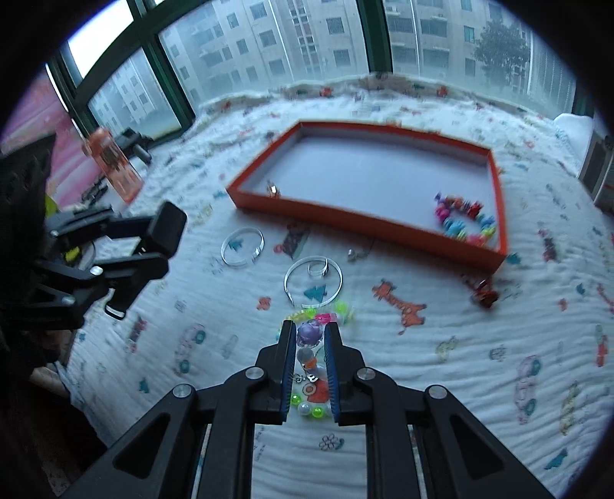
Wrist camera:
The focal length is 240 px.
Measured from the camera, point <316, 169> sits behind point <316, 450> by 17.0 centimetres.
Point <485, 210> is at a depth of 19.8 centimetres.
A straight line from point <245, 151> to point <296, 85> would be 26.8 centimetres long.
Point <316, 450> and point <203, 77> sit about 84.6 centimetres from each other.
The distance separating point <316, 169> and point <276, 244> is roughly 12.8 centimetres.
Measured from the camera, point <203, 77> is 48.9 centimetres away.
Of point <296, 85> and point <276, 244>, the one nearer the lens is point <276, 244>.
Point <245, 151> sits 37.9 centimetres from the camera.
